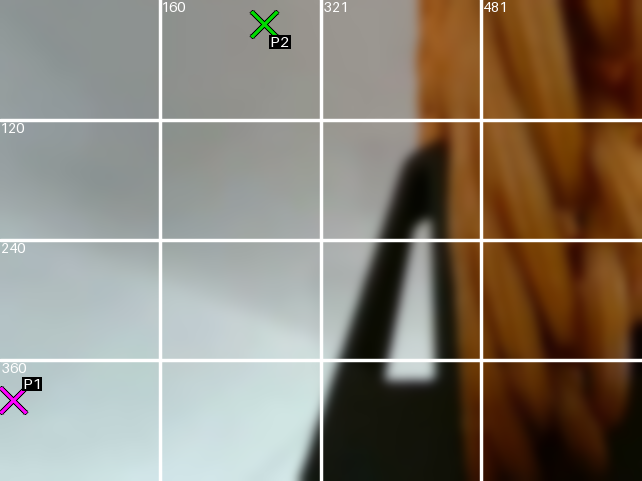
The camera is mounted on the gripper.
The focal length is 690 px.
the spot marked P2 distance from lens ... 19cm.
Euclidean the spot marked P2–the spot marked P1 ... 14cm.
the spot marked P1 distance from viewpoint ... 23cm.
